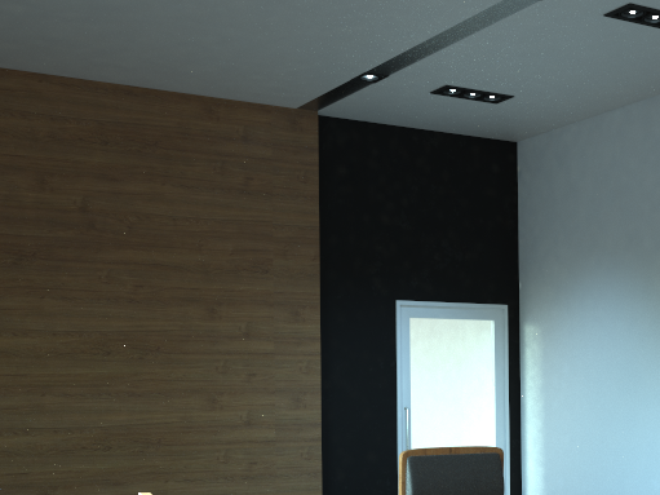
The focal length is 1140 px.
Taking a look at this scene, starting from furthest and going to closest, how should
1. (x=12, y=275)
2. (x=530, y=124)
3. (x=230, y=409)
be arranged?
1. (x=530, y=124)
2. (x=230, y=409)
3. (x=12, y=275)

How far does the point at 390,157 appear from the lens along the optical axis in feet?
33.7

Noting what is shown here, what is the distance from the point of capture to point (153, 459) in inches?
349

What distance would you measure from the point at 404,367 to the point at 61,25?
4.10 m

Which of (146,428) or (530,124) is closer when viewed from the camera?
(146,428)

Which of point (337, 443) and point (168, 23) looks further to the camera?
point (337, 443)

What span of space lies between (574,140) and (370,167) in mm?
1821

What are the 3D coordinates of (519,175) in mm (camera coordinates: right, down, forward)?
(1794, -685, 10839)

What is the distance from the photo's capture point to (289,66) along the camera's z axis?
8.60m

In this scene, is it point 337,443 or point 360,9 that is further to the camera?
point 337,443

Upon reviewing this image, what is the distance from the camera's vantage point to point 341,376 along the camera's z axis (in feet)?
32.1

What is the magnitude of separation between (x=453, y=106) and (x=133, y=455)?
383 cm

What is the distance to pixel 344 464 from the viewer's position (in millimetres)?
9692

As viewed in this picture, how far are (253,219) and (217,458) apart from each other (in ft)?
6.40

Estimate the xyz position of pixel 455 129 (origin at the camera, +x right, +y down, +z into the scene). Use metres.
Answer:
(1.14, -1.06, 10.46)

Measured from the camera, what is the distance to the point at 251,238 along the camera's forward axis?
9463mm

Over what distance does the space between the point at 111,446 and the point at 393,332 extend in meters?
2.67

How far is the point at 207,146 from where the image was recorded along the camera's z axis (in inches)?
370

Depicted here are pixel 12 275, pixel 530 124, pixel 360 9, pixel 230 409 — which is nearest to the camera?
pixel 360 9

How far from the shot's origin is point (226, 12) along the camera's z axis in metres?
7.47

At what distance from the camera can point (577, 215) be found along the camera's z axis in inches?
394

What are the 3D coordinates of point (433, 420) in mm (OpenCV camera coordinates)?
(921, 1548, 10162)

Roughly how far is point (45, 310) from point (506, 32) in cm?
388
